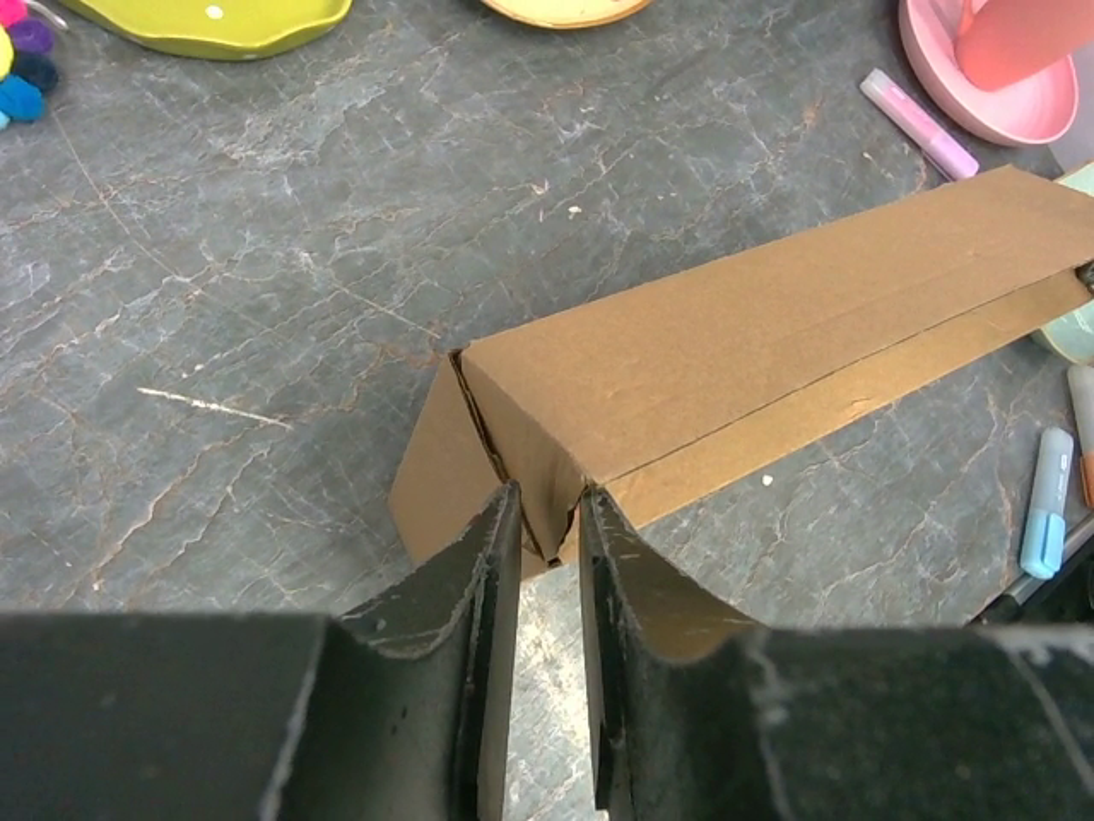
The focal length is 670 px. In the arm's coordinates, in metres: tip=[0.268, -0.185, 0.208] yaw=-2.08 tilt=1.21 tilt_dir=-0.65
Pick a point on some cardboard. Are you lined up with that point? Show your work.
Cardboard: at (655, 392)
Spot straight below the gripper: (527, 508)
Offset right in the picture ~ 0.030 m
Offset up in the picture ~ 0.029 m
Picture right, in the arm's axes = (cos(yaw), sin(yaw)) = (cos(-2.08), sin(-2.08)) = (-0.487, -0.873)
Picture up, in the arm's axes = (-sin(yaw), cos(yaw)) = (0.873, -0.487)
Move = offset right * picture right + offset up * picture up = 0.030 * (-0.487, -0.873) + 0.029 * (0.873, -0.487) = (0.011, -0.040) m
Target = tip + move = (0.268, -0.185) + (0.011, -0.040) = (0.279, -0.225) m
Length of the move = sqrt(0.011**2 + (-0.040)**2) = 0.041 m
Lined up (within 0.02 m)? 0.041 >= 0.02, so no
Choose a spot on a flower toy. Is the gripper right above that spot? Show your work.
Flower toy: at (28, 93)
Spot straight below the gripper: (527, 508)
Offset right in the picture ~ -0.194 m
Offset up in the picture ~ 0.206 m
Picture right, in the arm's axes = (cos(yaw), sin(yaw)) = (cos(-2.08), sin(-2.08)) = (-0.487, -0.873)
Picture up, in the arm's axes = (-sin(yaw), cos(yaw)) = (0.873, -0.487)
Move = offset right * picture right + offset up * picture up = -0.194 * (-0.487, -0.873) + 0.206 * (0.873, -0.487) = (0.274, 0.069) m
Target = tip + move = (0.268, -0.185) + (0.274, 0.069) = (0.542, -0.116) m
Length of the move = sqrt(0.274**2 + 0.069**2) = 0.283 m
Lined up (within 0.02 m)? 0.283 >= 0.02, so no
